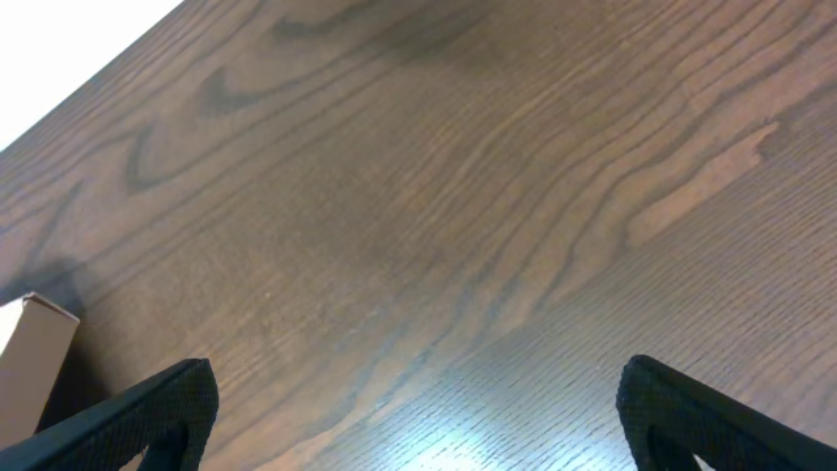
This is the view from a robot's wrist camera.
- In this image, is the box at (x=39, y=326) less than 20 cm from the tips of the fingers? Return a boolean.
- false
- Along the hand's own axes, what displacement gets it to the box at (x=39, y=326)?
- 27.3 cm left, 11.6 cm down, 17.5 cm forward
